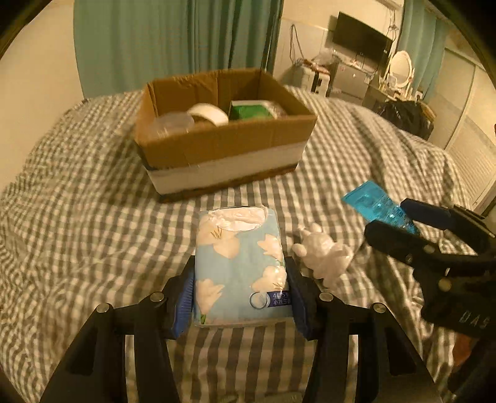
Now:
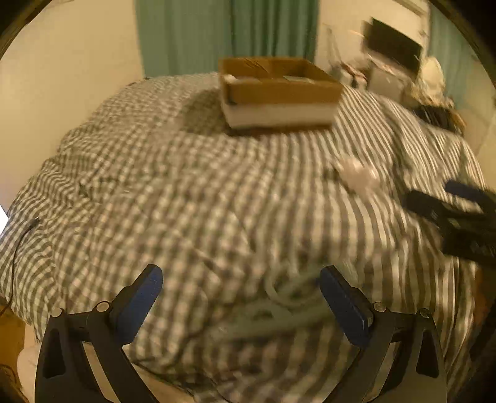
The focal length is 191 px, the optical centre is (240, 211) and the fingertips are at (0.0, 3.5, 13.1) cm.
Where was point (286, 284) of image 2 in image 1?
out of view
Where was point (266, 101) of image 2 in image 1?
[201, 159]
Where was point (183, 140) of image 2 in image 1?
[104, 218]
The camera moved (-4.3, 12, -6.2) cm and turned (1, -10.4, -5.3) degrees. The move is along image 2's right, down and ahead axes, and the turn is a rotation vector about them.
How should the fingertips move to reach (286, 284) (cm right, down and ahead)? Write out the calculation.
Same point in image 1: out of view, so can't triangulate
Depth by eye ≈ 15.4 cm
Right of the camera ≈ 4.0 cm
Down from the camera ≈ 6.3 cm
From the fingertips = (right, down, depth) - fingertips = (4.0, 6.3, 15.4) - (0.0, 3.5, 13.1) = (4.0, 2.8, 2.3) cm
If I closed now, would that point be between the fingertips? no
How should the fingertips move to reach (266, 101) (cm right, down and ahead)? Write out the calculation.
Same point in image 1: (201, 159)
Lens distortion: too large to triangulate
Depth by eye ≈ 26.7 cm
Right of the camera ≈ 4.1 cm
Down from the camera ≈ -17.6 cm
From the fingertips = (right, down, depth) - fingertips = (4.1, -17.6, 26.7) - (0.0, 3.5, 13.1) = (4.1, -21.1, 13.6) cm
If I closed now, would that point be between the fingertips? no
